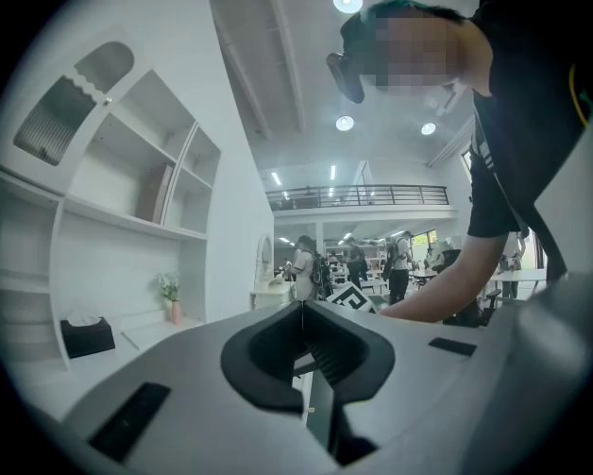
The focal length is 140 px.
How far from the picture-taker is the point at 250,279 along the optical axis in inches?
74.71

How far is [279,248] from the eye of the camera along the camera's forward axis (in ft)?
16.637

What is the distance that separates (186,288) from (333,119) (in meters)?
5.640

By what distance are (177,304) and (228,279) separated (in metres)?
0.734

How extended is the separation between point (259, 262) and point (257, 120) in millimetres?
4930

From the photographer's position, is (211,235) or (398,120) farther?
(398,120)

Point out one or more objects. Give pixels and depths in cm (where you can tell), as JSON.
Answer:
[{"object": "small plant", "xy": [171, 292], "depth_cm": 58.7}, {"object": "black tissue box", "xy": [87, 335]}]

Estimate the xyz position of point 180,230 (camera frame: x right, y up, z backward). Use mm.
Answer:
(-550, 28, -572)

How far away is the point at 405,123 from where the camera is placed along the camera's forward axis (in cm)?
343.7

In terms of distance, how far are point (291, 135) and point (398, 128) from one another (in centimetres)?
393.2

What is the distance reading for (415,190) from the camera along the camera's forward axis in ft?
14.296

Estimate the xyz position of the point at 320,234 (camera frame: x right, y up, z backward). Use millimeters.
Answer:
(821, 96, -4809)

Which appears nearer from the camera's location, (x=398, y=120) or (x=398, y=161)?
(x=398, y=120)

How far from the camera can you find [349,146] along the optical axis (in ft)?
14.735

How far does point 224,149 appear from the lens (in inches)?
51.64

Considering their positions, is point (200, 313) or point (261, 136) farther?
point (261, 136)

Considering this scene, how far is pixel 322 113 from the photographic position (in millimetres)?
3745

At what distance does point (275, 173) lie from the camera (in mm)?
5327
